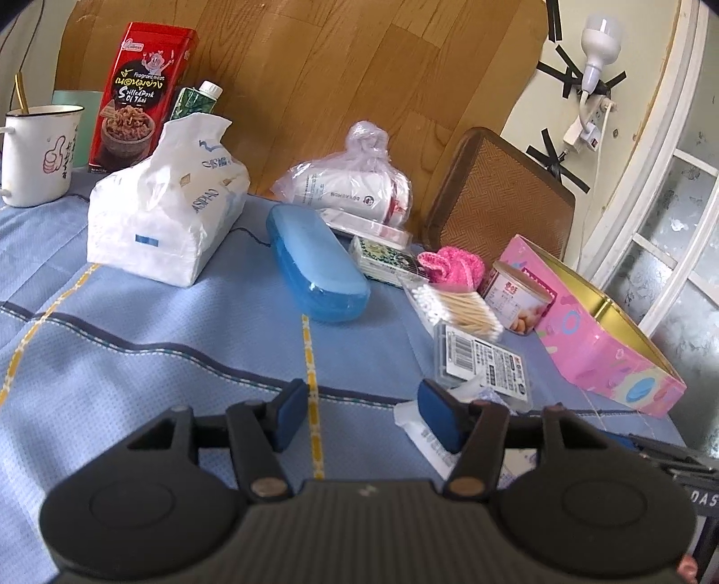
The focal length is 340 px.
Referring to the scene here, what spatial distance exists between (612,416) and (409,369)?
27.9 centimetres

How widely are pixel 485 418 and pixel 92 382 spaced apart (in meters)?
0.154

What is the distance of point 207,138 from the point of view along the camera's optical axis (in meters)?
0.232

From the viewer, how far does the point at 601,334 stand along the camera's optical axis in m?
0.286

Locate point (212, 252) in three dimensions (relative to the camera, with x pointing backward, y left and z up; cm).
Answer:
(-21.9, 11.1, 3.9)

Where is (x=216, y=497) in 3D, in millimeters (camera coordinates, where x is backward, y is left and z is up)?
(-53, 29, -37)

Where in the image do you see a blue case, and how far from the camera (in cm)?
(315, 265), 22.0 cm

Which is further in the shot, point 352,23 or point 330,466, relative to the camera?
point 352,23

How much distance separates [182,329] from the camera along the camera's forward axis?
0.511ft

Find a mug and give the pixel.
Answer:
[38, 153]

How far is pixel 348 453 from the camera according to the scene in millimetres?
146

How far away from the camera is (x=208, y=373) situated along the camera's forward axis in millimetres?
145

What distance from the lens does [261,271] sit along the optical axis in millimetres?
243

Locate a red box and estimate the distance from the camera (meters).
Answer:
[139, 95], 0.243 meters

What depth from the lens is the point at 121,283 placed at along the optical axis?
6.41 inches

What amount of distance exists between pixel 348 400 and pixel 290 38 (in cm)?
47.4

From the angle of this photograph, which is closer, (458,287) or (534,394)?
(534,394)

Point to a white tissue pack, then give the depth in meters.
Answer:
(166, 211), 0.161 meters

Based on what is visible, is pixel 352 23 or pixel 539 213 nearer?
pixel 352 23

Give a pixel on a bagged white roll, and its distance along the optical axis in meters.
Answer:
(355, 189), 0.416 meters

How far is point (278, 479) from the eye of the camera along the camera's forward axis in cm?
6.2

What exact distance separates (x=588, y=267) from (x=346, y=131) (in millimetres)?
684
